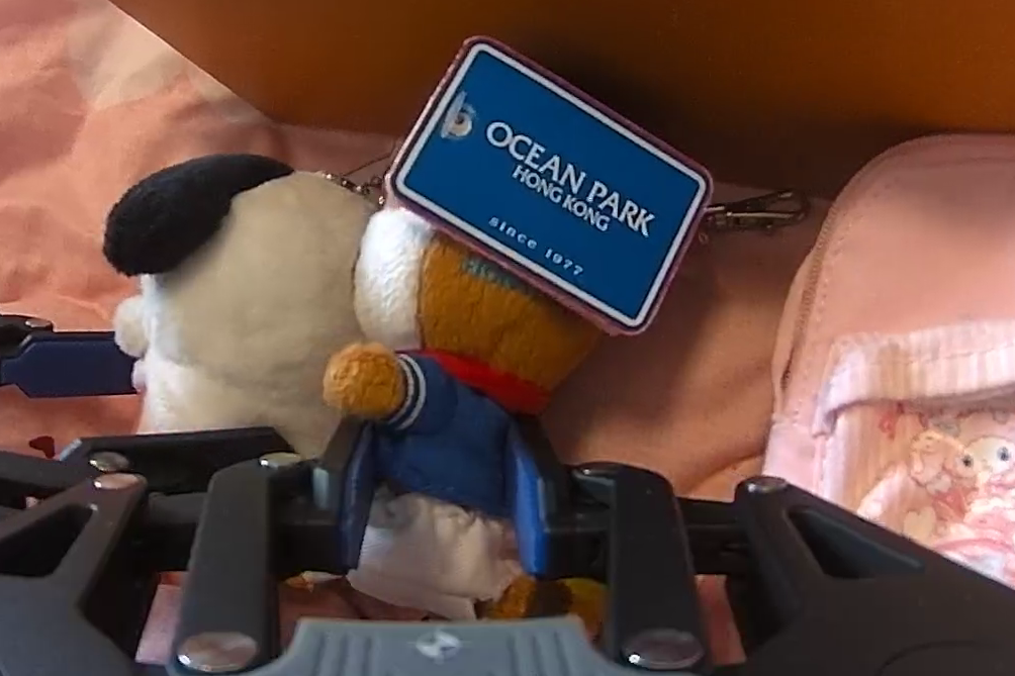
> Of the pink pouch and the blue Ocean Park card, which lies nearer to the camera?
the pink pouch
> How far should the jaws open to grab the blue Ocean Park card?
approx. 3.7 cm
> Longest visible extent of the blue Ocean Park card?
approx. 5.9 cm
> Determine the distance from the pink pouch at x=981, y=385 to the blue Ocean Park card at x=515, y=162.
approx. 9.5 cm
